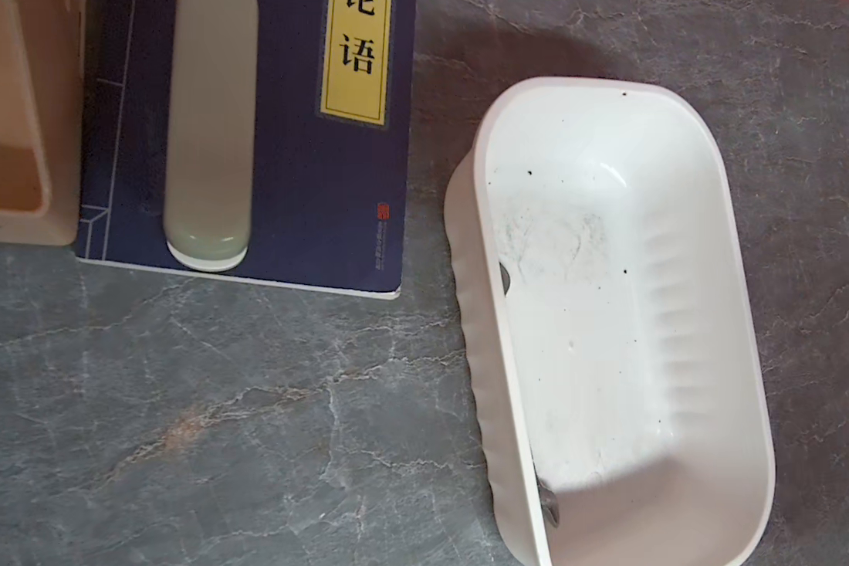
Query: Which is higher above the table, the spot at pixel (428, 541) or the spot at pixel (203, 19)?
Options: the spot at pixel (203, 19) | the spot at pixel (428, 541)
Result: the spot at pixel (203, 19)
